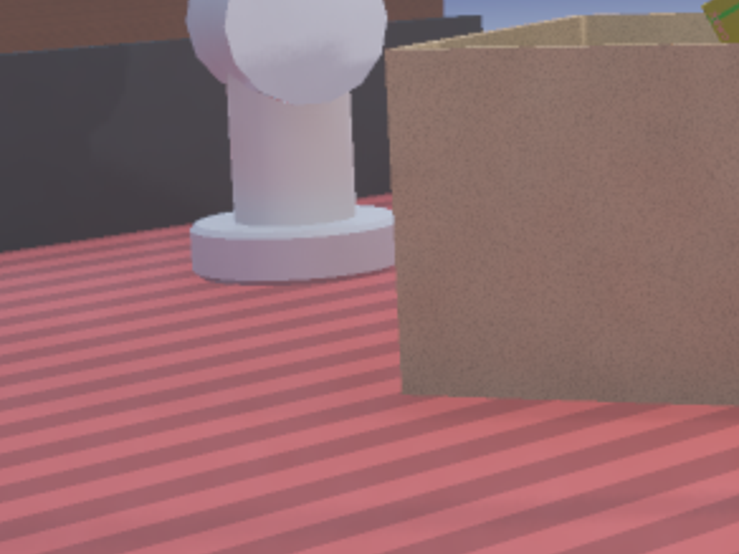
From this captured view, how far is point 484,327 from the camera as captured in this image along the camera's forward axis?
3.633 feet

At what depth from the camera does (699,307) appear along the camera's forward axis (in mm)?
1063

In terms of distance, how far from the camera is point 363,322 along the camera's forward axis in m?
1.34

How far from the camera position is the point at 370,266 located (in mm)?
1501

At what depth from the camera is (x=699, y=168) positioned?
105.2 cm

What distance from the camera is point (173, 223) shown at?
180.3 cm

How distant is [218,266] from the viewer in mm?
1501

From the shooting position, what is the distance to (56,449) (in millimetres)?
1056
